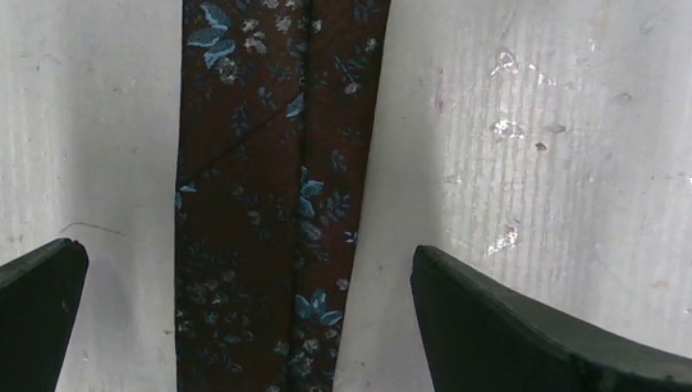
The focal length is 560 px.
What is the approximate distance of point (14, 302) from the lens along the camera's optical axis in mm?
102

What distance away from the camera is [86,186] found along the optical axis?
0.15 m

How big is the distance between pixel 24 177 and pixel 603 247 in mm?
162

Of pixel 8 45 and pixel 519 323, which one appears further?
pixel 8 45

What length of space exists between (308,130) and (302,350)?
0.200ft

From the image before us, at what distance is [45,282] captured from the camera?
11.7cm

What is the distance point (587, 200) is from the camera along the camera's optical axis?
155 millimetres

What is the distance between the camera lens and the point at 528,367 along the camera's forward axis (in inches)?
3.48

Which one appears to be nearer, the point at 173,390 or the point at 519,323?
the point at 519,323

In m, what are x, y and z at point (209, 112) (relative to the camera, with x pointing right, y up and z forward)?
(-0.035, 0.022, 0.139)

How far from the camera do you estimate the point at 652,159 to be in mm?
153

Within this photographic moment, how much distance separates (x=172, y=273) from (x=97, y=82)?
5.8 cm

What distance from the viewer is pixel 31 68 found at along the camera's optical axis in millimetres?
144

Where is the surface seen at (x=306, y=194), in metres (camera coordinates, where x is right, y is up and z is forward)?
(-0.011, 0.001, 0.147)

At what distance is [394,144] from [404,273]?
0.04 m

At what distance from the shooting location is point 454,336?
0.12 meters

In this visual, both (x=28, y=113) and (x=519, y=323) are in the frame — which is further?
(x=28, y=113)
